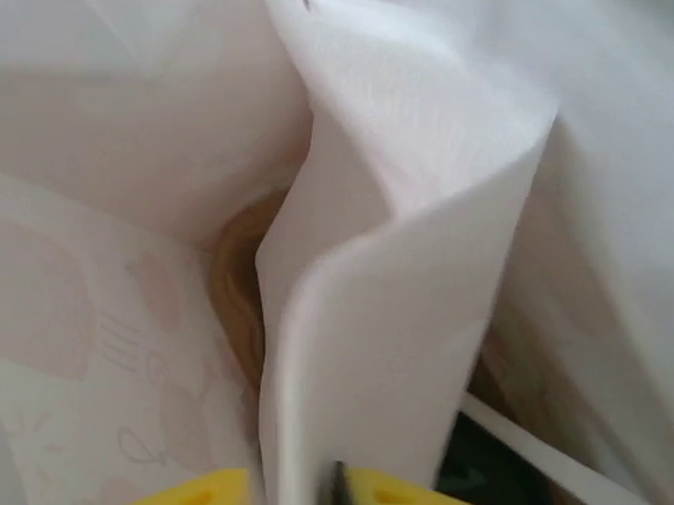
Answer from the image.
Q1. So how much further back is pixel (x=142, y=249) than pixel (x=53, y=260), then? Use a full sentence.
A1. Along the optical axis, pixel (x=142, y=249) is offset behind pixel (x=53, y=260) by 5.8 cm.

Q2. What distance separates pixel (x=67, y=460) from pixel (x=172, y=236)? Use a full sentence.
A2. Going straight from pixel (x=67, y=460) to pixel (x=172, y=236) covers 13.1 cm.

Q3. What is the true 3D distance from pixel (x=142, y=249) to pixel (x=392, y=374)? Use a full sentence.
A3. The straight-line distance between pixel (x=142, y=249) and pixel (x=392, y=374) is 15.0 cm.

Q4. Looking at this photo, would you say pixel (x=392, y=374) is nearer to the camera than pixel (x=70, y=418)?
A4. Yes.

Q5. Estimate the distance between the camera and pixel (x=67, y=460). Use a full sentence.
A5. The camera's distance to pixel (x=67, y=460) comes out to 13.4 cm.

Q6. Depth-wise, pixel (x=172, y=236) or pixel (x=118, y=186): which comes first? Use a full sentence.
A6. Looking at pixel (x=172, y=236) and pixel (x=118, y=186), what sits nearer the lens is pixel (x=118, y=186).

